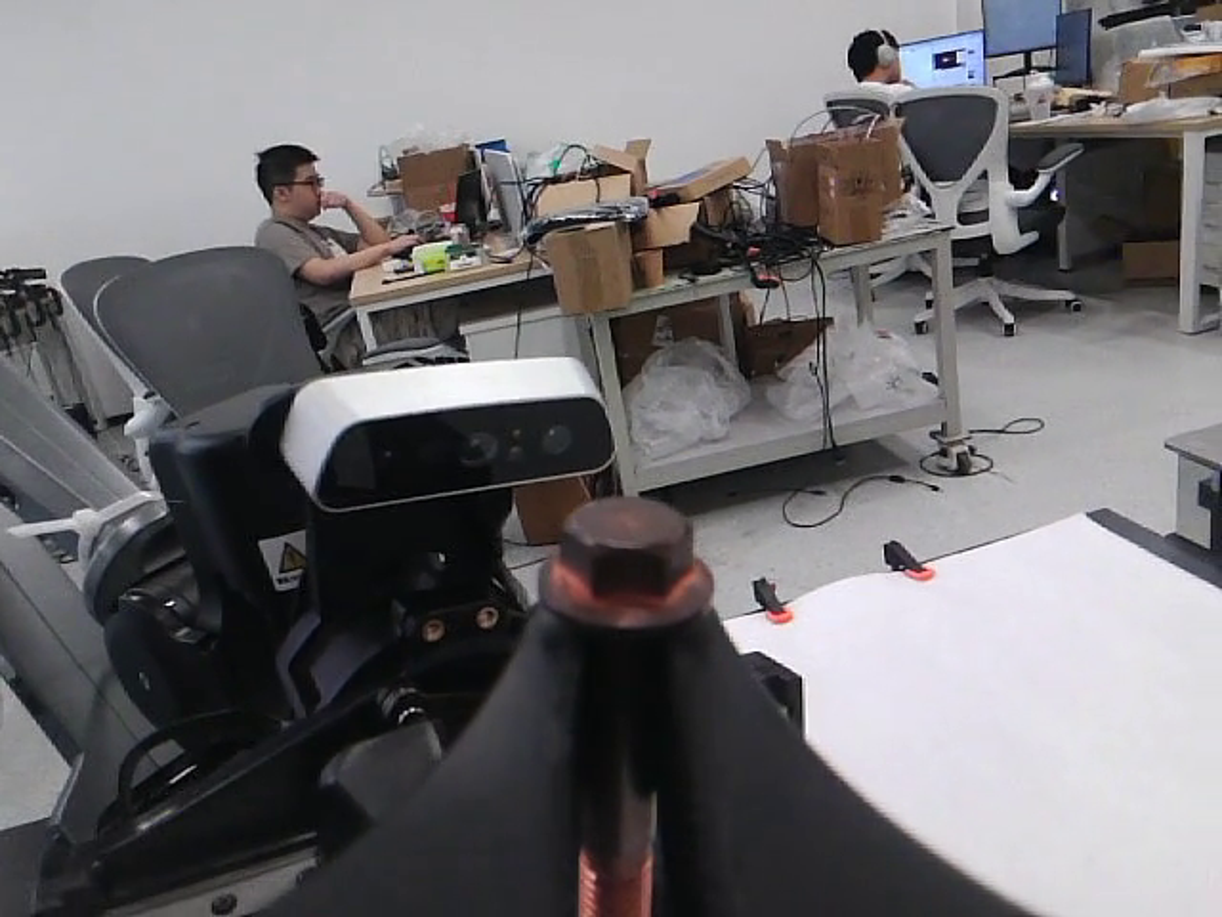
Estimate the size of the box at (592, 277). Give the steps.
Actual size ≈ 19.7 cm
Opposite edges: (586, 226), (596, 310)
Size in the image = √((596 − 586)² + (310 − 226)²) = 85 px
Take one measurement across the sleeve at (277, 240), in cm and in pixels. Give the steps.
Actual size ≈ 20.1 cm
Opposite edges: (262, 228), (304, 261)
Size in the image = √((304 − 262)² + (261 − 228)²) = 53 px
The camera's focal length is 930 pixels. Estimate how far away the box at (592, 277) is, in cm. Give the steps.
Distance = focal length × actual size ÷ size in the image = 930 × 19.7 ÷ 85 = 215.5 cm
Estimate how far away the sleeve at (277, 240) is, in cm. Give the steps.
Distance = focal length × actual size ÷ size in the image = 930 × 20.1 ÷ 53 = 352.7 cm
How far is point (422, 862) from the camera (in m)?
0.07
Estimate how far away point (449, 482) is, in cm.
18.6
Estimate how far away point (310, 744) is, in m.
0.18
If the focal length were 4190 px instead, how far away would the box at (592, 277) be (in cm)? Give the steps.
Distance = focal length × actual size ÷ size in the image = 4190 × 19.7 ÷ 85 = 971.1 cm
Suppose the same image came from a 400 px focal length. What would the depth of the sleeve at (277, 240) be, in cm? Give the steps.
Distance = focal length × actual size ÷ size in the image = 400 × 20.1 ÷ 53 = 151.7 cm
